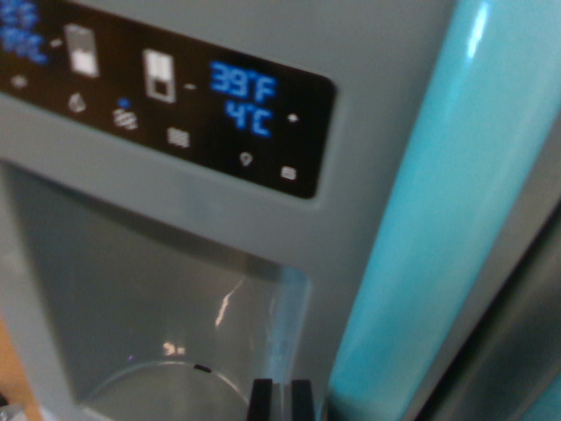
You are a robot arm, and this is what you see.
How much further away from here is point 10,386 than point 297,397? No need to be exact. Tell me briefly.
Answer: Point 10,386 is more remote from the camera than point 297,397 by 39 centimeters.
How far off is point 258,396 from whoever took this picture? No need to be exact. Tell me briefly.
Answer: Point 258,396 lies at roughly 13 centimeters from the camera.
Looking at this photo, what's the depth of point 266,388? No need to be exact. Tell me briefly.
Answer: Point 266,388 appears at a camera distance of 14 centimeters.
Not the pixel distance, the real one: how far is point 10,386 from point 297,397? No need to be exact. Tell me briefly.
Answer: From point 10,386 to point 297,397 it is 48 centimeters.
